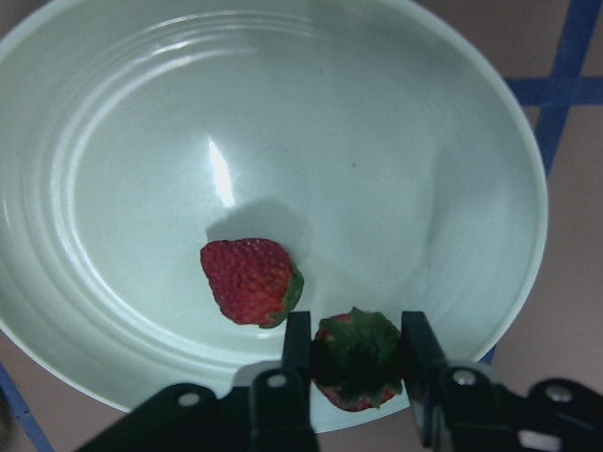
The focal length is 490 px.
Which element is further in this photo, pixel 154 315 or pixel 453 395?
pixel 154 315

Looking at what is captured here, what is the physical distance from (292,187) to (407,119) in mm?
46

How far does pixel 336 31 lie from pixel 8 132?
3.93 inches

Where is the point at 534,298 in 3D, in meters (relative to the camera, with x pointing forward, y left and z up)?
(0.213, -0.103, -0.032)

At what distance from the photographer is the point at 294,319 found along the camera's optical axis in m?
0.147

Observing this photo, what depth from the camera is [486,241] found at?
174 millimetres

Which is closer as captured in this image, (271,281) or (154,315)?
(271,281)

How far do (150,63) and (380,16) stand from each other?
0.067m

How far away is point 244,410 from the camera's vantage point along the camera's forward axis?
104mm

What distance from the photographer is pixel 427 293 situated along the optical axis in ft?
0.640

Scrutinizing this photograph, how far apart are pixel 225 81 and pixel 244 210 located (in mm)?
48

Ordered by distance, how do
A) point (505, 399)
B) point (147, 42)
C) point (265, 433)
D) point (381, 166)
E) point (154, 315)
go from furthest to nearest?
point (154, 315) → point (381, 166) → point (147, 42) → point (505, 399) → point (265, 433)

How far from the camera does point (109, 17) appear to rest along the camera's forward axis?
0.421 feet

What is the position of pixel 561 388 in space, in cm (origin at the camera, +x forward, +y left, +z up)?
(10.2, -5.5, -3.4)

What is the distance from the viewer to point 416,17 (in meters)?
0.123

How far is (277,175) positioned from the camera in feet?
0.557

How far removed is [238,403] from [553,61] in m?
0.137

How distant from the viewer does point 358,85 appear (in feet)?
0.487

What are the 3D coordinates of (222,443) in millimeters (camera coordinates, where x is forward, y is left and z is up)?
(103, 16, -45)

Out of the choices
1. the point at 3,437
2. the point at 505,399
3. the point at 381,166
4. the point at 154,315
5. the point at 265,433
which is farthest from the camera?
the point at 3,437

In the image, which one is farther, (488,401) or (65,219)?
(65,219)

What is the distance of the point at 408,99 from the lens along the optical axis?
0.149 metres

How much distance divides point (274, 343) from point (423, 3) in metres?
0.146
